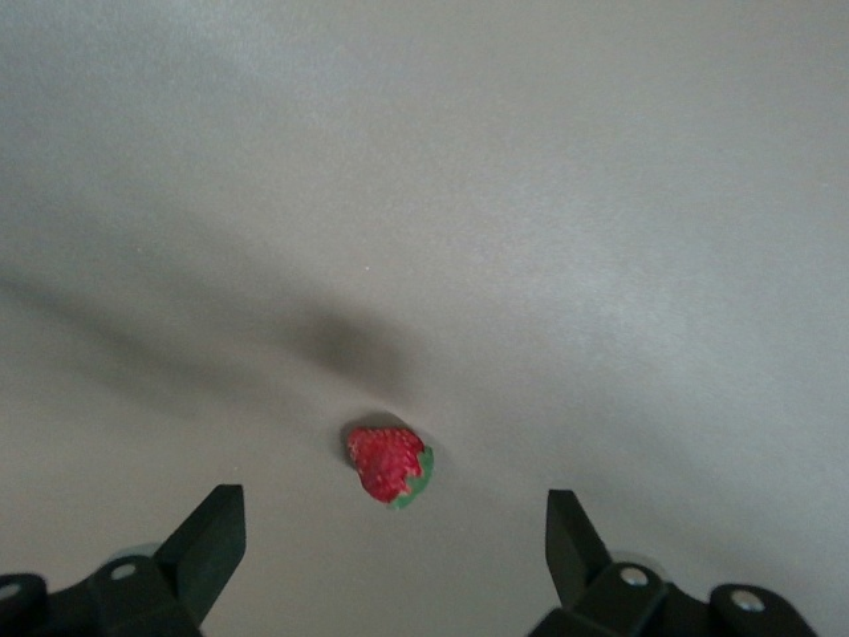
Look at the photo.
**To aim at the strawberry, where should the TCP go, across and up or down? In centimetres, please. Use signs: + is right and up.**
[-0.4, 0.4]

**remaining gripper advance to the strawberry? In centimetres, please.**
4.2

